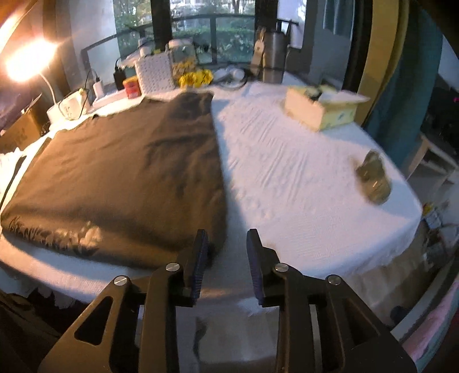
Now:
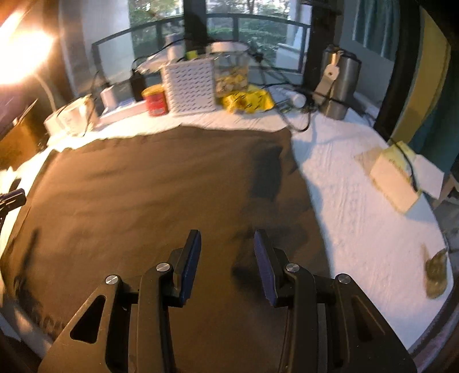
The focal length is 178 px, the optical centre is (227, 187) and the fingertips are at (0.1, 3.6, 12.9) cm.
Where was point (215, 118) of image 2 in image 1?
[171, 93]
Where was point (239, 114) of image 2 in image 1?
[189, 89]
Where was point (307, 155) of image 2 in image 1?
[232, 103]
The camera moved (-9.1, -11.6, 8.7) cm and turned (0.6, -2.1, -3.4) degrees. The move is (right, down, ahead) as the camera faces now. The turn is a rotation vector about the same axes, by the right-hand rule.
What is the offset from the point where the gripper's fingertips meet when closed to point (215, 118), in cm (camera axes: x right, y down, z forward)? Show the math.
Match in image 1: (171, 93)
Lens distortion: too large to triangulate
Depth ≈ 31.7 cm
Right of the camera ≈ -2.2 cm
Down from the camera ≈ -13.0 cm
From the fingertips = (right, down, depth) - fingertips = (-2.2, -13.0, 31.7) - (0.1, 3.6, 12.9) = (-2.3, -16.6, 18.8) cm
If I closed now, would that point be between the fingertips? no
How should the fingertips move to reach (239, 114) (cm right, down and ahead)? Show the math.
Match in image 1: (189, 89)
Lens distortion: too large to triangulate
Depth ≈ 32.4 cm
Right of the camera ≈ 2.4 cm
Down from the camera ≈ -14.1 cm
From the fingertips = (right, down, depth) - fingertips = (2.4, -14.1, 32.4) - (0.1, 3.6, 12.9) = (2.3, -17.7, 19.5) cm
If I closed now, would that point be between the fingertips? no
